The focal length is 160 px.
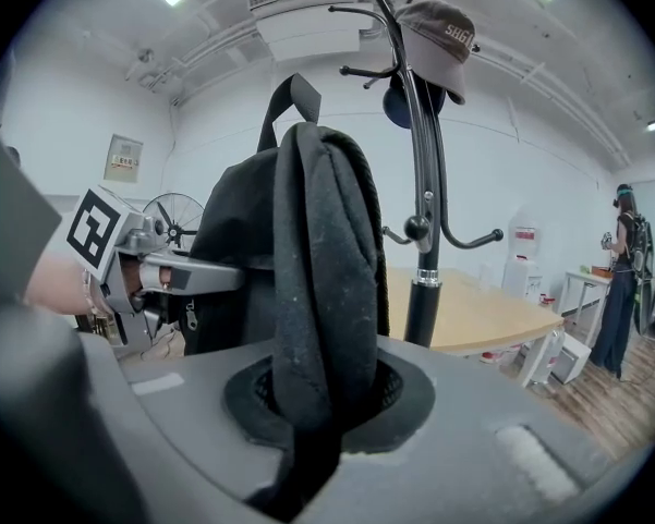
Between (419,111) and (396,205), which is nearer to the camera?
(419,111)

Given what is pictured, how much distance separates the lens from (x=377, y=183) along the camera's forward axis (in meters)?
1.20

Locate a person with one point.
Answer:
(625, 282)

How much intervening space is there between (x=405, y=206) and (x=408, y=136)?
617 mm

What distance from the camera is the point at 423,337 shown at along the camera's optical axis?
0.739 feet

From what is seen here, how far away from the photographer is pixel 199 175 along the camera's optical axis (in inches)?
58.51

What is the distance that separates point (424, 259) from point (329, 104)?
169.0 cm

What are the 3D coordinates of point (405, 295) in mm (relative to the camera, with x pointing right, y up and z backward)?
(371, -165, -733)

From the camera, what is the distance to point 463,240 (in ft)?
3.76

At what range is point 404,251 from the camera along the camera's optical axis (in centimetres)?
125.6

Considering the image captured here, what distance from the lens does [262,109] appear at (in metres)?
1.22

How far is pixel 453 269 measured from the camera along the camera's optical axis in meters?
1.16

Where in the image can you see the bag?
(245,248)

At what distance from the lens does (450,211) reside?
1.13 metres

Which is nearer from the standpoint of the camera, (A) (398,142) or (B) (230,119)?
(A) (398,142)

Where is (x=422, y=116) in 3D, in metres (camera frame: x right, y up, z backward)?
(0.149, 0.228, -0.179)

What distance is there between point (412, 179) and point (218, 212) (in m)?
1.42

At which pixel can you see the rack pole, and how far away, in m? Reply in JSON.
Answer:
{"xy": [423, 270], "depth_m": 0.219}

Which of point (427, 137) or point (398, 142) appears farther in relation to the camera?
point (398, 142)

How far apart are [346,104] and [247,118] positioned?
1023 millimetres
